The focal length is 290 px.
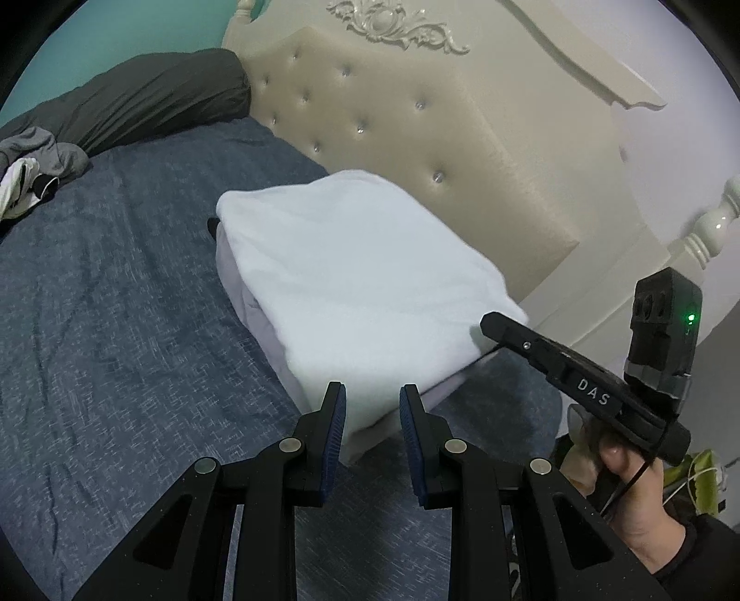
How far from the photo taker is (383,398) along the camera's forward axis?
174 mm

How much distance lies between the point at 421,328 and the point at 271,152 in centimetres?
58.7

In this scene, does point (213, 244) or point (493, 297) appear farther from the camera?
point (213, 244)

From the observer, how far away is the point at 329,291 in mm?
223

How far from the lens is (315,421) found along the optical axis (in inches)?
3.36

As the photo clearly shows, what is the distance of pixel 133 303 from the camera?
0.279 m

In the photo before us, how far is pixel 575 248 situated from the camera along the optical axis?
1.169 feet

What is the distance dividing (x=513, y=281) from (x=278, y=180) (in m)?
0.485

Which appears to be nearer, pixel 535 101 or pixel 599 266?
pixel 535 101

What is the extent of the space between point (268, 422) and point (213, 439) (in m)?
0.063

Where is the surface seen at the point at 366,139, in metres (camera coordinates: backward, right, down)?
(-0.484, -0.002, -0.342)

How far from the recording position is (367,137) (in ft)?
1.578

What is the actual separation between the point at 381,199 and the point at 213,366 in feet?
0.914

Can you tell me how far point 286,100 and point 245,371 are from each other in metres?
0.654

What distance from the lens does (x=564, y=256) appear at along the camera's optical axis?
0.373m

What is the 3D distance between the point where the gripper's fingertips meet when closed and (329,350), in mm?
64

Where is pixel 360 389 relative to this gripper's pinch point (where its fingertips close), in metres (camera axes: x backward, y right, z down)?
(-0.044, -0.005, 0.013)

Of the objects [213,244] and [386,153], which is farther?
[386,153]

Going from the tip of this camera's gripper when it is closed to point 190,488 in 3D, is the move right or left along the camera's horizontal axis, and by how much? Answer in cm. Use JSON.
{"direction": "left", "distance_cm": 4.3}

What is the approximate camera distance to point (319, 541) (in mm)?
205

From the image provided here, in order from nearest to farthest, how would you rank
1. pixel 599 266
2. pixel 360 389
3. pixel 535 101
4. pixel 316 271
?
pixel 360 389, pixel 316 271, pixel 535 101, pixel 599 266

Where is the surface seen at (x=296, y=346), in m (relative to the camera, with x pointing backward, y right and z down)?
(-0.187, -0.048, 0.022)

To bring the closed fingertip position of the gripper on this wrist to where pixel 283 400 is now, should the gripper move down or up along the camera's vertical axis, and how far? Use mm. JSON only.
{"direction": "down", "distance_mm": 58}

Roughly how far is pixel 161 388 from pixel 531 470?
32.9 centimetres

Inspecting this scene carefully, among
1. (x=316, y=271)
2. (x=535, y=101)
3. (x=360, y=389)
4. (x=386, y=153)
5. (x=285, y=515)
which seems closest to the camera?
(x=285, y=515)

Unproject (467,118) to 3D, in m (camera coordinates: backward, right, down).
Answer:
(-0.358, 0.159, -0.313)

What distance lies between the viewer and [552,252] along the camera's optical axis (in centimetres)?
38.0
